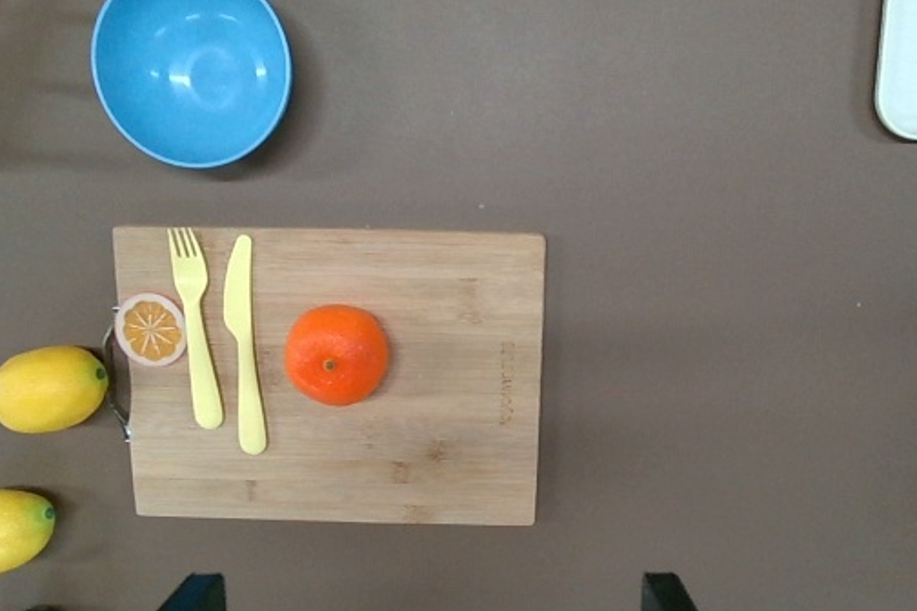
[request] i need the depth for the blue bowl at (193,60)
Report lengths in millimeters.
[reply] It's about 514 millimeters away.
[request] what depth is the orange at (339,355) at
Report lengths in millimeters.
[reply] Somewhere near 497 millimeters.
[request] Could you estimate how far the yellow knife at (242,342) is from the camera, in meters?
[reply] Maybe 0.551 meters.
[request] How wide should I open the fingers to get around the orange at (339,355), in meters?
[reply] 0.075 meters or so.
